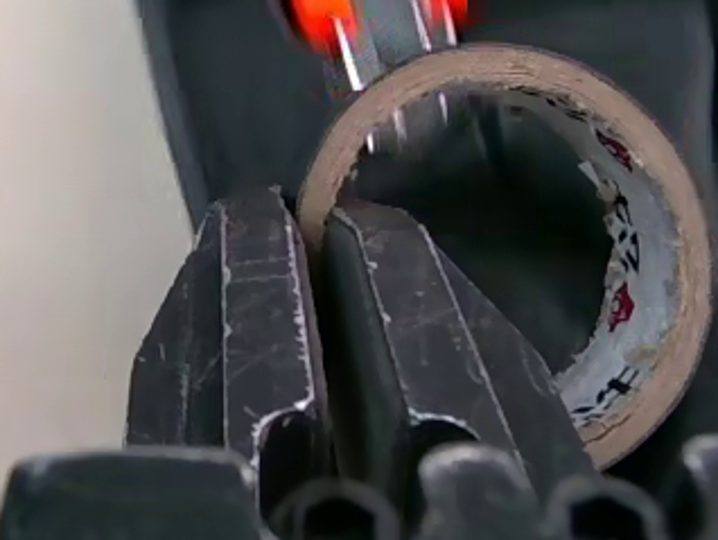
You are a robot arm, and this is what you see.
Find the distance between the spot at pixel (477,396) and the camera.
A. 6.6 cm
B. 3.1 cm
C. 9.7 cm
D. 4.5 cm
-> A
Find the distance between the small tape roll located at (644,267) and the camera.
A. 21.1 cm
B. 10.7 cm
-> B
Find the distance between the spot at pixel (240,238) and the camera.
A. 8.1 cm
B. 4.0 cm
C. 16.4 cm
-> A
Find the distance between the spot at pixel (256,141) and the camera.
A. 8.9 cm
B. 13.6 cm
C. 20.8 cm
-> B
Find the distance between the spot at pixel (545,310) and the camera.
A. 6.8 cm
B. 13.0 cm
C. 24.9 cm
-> B
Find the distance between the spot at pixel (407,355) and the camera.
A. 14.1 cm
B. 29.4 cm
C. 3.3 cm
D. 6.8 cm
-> D
